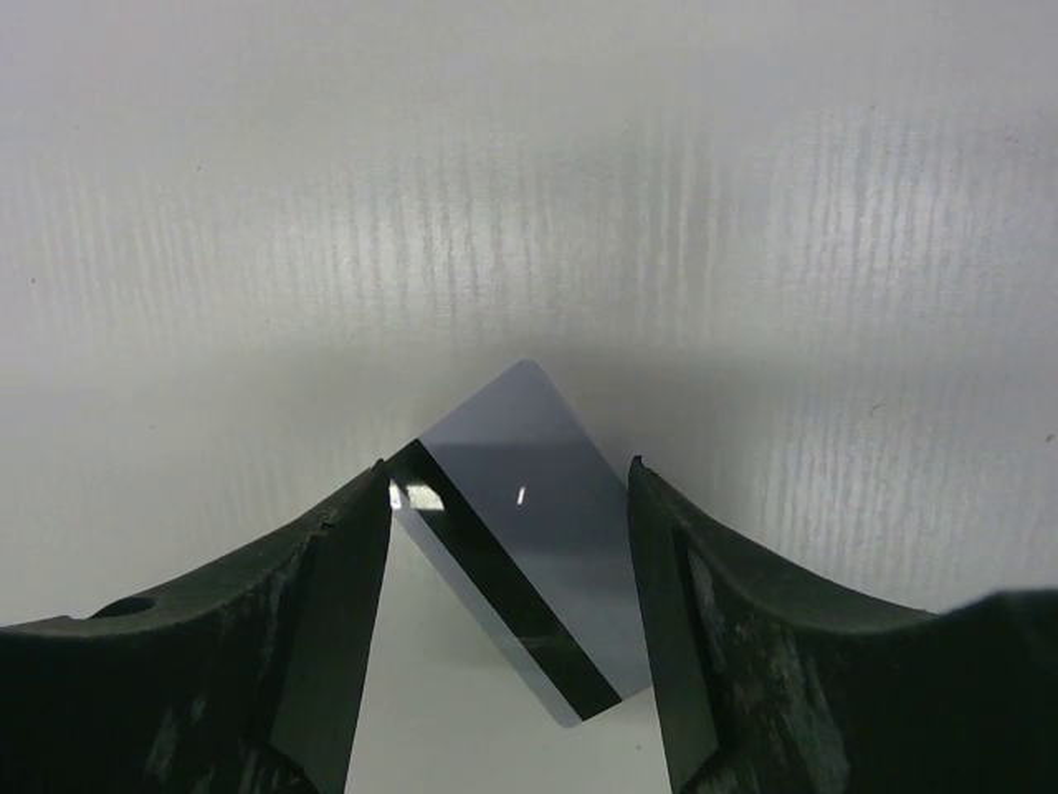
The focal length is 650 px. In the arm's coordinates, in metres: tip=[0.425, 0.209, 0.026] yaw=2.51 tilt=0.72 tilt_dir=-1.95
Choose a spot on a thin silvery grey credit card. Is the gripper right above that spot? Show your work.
Thin silvery grey credit card: pixel (505, 492)
Spot straight below the gripper: (518, 472)
Gap right in the picture ≈ -0.004 m
Gap up in the picture ≈ -0.005 m
Picture right, in the arm's axes = (cos(yaw), sin(yaw)) = (cos(2.51), sin(2.51)) = (-0.807, 0.590)
Picture up, in the arm's axes = (-sin(yaw), cos(yaw)) = (-0.590, -0.807)
Move = gap right × picture right + gap up × picture up = -0.004 × (-0.807, 0.590) + (-0.005) × (-0.590, -0.807) = (0.006, 0.002) m
Target = tip + move = (0.425, 0.209) + (0.006, 0.002) = (0.431, 0.211) m
Distance to move = √(0.006² + 0.002²) = 0.006 m
Lined up (within 0.02 m)? 0.006 < 0.02, so yes
